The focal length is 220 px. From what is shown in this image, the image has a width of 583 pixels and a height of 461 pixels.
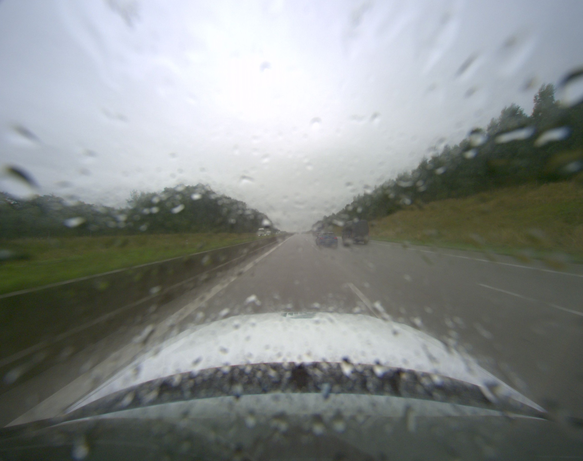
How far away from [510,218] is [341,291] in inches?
894

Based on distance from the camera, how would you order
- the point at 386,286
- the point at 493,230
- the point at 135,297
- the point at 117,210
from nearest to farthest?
the point at 135,297 < the point at 386,286 < the point at 493,230 < the point at 117,210

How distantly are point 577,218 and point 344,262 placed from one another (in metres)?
16.3

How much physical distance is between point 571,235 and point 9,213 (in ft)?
192

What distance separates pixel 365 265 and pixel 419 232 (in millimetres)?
23336

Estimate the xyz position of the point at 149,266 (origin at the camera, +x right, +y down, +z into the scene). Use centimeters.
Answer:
(-305, 76, 455)

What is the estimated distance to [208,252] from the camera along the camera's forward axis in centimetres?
751

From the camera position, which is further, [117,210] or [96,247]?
[117,210]

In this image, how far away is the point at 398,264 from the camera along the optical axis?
375 inches

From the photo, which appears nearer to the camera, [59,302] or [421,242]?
[59,302]

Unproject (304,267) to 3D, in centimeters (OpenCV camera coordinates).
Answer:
(39, 159, 926)

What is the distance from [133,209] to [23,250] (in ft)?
120

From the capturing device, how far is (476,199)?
100 ft

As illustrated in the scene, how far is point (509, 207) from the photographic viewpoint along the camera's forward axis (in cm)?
2175

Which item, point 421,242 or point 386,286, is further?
point 421,242

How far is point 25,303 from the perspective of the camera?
2460 mm

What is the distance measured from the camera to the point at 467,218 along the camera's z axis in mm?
24292

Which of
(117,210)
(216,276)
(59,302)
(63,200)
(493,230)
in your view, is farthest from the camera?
(117,210)

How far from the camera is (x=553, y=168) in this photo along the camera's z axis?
2851cm

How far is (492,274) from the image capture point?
23.8 feet

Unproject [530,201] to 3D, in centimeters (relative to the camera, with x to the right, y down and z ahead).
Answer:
(2151, -246, 1997)

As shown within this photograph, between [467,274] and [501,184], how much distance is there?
43700 millimetres

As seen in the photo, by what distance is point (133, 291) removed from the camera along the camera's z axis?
3979 millimetres
